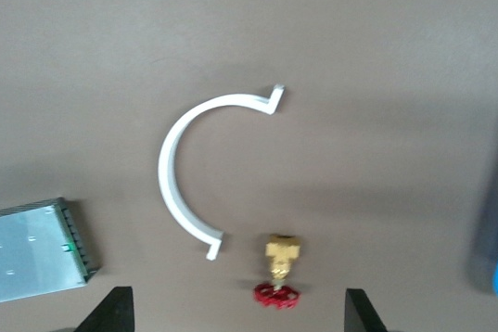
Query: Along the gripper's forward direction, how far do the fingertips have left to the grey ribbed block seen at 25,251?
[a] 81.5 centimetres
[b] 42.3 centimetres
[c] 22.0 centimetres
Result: [c]
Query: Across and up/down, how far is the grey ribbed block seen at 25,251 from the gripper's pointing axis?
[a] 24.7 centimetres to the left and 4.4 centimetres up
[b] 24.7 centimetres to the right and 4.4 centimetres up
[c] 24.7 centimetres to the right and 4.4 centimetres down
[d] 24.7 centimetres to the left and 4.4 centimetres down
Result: [d]
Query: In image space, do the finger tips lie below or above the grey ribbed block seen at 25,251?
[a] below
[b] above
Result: [a]
